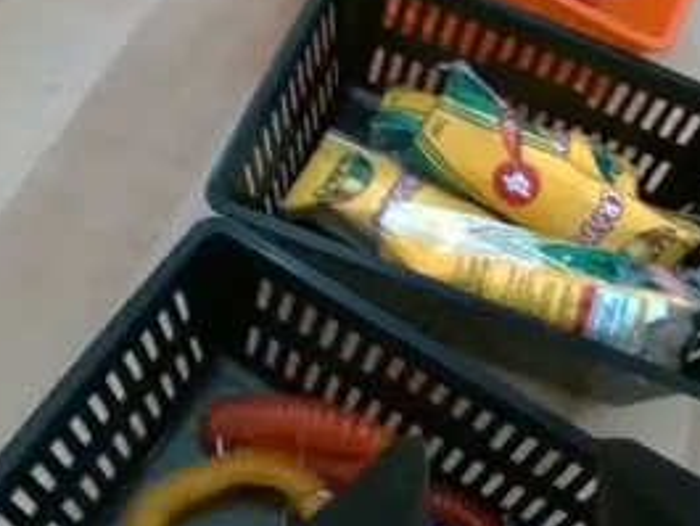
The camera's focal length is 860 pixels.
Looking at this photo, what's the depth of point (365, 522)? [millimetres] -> It's 79 millimetres away.
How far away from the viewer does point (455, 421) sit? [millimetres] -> 231 millimetres from the camera.
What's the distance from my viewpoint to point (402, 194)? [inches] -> 10.5 inches from the camera.
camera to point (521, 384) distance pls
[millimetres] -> The camera is 275 millimetres from point (521, 384).
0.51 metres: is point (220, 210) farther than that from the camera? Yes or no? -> no
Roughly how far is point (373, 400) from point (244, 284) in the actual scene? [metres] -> I get 0.049 metres.
